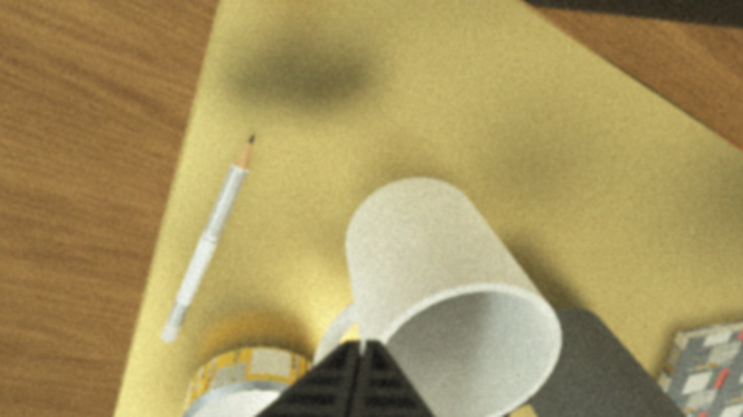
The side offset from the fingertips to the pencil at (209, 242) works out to 9 cm left.
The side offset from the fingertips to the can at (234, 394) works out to 8 cm left.
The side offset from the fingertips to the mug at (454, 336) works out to 4 cm right.
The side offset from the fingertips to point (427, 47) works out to 2 cm right.
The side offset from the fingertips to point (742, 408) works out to 31 cm right.
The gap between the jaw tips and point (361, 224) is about 11 cm.
